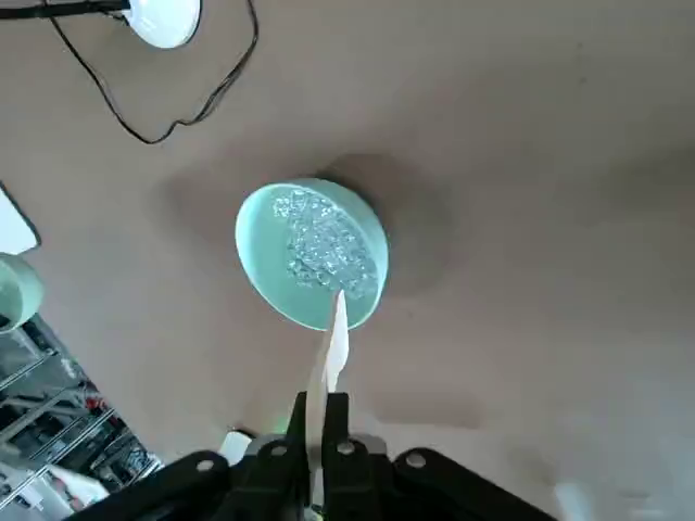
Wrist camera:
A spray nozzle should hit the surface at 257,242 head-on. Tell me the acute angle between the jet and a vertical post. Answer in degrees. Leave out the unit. 62
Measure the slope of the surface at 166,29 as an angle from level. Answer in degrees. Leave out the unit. 29
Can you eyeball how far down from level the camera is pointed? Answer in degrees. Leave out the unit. 48
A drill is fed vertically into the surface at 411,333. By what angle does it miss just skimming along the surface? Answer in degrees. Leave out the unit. 90
